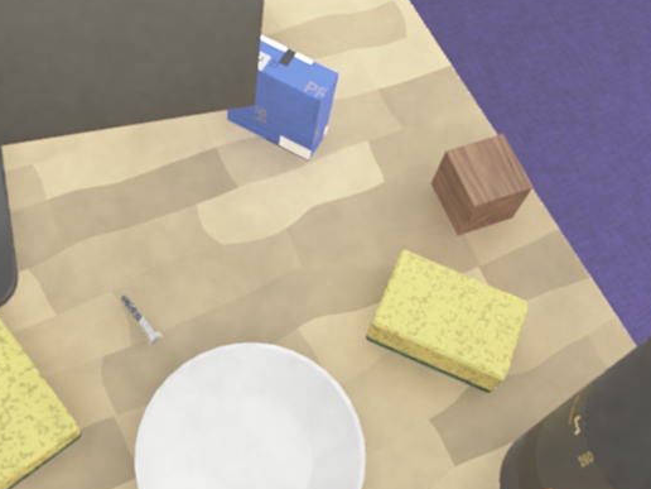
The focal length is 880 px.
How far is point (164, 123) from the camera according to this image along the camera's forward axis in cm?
71.4

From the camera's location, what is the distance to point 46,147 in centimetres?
69.1

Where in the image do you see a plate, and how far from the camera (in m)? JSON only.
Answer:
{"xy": [250, 444], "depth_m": 0.606}

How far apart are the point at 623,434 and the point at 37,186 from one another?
1.503 feet

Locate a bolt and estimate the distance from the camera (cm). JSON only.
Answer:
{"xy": [141, 321], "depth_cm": 62.9}

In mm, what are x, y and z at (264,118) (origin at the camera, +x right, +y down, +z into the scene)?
(-48, -99, 693)

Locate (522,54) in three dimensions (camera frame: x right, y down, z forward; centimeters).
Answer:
(44.4, -42.6, 199.9)

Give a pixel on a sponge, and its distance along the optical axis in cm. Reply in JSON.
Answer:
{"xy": [448, 322], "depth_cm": 62.9}

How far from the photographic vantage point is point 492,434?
634 mm

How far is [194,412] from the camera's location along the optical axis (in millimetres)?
607

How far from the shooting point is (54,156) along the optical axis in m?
0.688

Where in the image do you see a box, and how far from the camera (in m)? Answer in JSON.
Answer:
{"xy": [289, 100], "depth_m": 0.656}

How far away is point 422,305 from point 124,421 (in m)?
0.222

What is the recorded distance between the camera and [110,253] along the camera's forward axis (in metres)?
0.658

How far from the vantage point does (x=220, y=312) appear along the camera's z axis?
2.128ft

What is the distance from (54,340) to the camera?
62.4 centimetres
